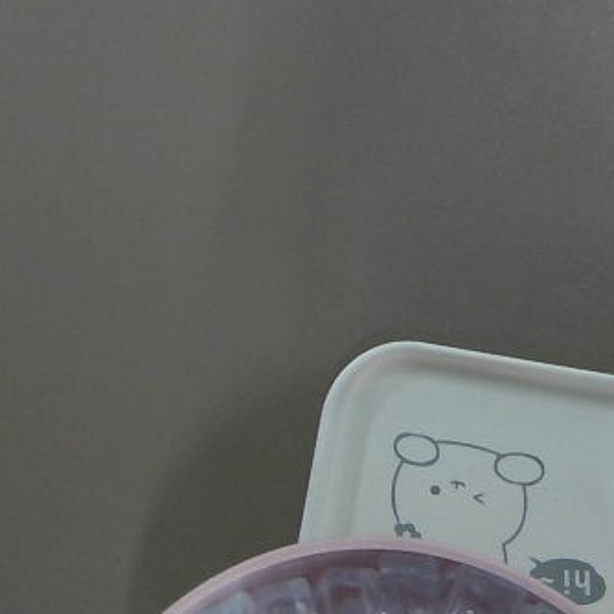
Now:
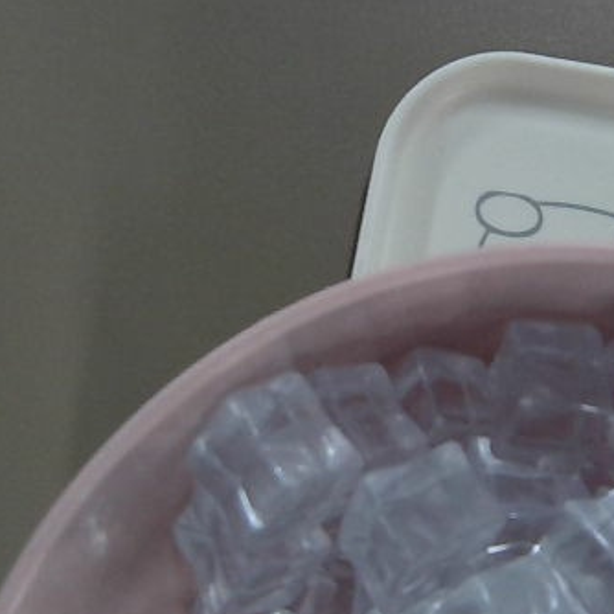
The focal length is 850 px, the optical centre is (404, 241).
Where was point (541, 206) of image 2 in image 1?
[438, 444]
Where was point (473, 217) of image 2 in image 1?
[392, 451]
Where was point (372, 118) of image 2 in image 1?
[327, 378]
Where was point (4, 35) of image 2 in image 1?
[88, 319]
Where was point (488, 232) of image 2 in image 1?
[402, 462]
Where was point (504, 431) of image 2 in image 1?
out of view
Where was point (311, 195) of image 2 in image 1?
[286, 432]
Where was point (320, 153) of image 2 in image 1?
[292, 403]
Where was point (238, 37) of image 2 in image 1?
[239, 321]
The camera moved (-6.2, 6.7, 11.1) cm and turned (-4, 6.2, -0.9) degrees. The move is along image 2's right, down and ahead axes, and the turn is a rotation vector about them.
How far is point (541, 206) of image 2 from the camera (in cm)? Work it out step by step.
Match in image 1: (438, 444)
Lens distortion: small
With the camera's turn undone = (438, 444) rotated by (4, -6.2, 0.9) degrees = (343, 382)
Parallax in x = 343 - 541 = -198 px
Pixels from centre = 343 - 404 = -61 px
Depth = (focal length * move right - pixels from centre * move ahead) / parallax = (850 * (-6.2) - (-61) * 11.1) / (-198) = (-5270 - (-677.1)) / (-198) = -4592.9 / (-198) = 23.2 cm
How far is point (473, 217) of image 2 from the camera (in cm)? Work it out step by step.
Match in image 1: (392, 451)
Lens distortion: small
With the camera's turn undone = (392, 451) rotated by (4, -6.2, 0.9) degrees = (297, 389)
Parallax in x = 297 - 473 = -176 px
Pixels from centre = 297 - 404 = -107 px
Depth = (focal length * move right - pixels from centre * move ahead) / parallax = (850 * (-6.2) - (-107) * 11.1) / (-176) = (-5270 - (-1187.7)) / (-176) = -4082.3 / (-176) = 23.2 cm
